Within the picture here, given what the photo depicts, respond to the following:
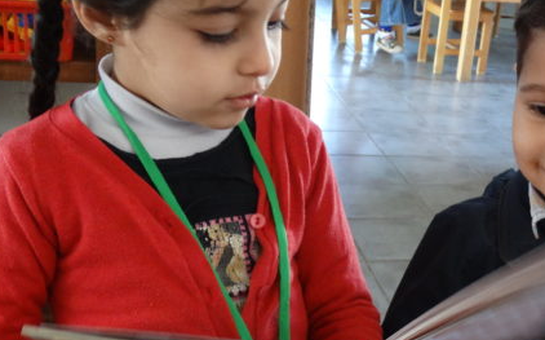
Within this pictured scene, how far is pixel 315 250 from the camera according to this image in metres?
0.97

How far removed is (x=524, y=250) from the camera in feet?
2.89

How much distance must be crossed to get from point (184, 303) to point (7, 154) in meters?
0.23

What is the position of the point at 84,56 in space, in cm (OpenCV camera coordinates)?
(-40, -24, 184)

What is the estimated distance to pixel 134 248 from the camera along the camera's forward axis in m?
0.84

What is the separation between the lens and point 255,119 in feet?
3.15

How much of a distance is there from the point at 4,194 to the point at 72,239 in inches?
3.0

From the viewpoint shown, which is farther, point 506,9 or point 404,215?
point 506,9

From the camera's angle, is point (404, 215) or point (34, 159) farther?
point (404, 215)

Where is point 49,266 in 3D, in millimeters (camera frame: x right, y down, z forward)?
(-219, 97, 848)

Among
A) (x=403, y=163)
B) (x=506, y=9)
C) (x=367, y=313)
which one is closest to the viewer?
(x=367, y=313)

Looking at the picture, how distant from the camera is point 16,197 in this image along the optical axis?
82cm

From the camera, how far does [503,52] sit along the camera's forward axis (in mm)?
7037

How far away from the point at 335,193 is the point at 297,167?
7 centimetres

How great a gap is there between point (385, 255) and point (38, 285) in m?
2.29

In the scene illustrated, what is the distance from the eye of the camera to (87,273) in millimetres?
847

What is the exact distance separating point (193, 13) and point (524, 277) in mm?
388

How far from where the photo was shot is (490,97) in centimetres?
547

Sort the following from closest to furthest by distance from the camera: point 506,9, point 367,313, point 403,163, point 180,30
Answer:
point 180,30 → point 367,313 → point 403,163 → point 506,9

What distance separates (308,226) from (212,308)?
177 mm

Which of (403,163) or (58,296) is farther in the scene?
(403,163)

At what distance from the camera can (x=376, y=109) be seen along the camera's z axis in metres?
4.99

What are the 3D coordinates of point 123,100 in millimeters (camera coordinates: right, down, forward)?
(-151, -71, 877)
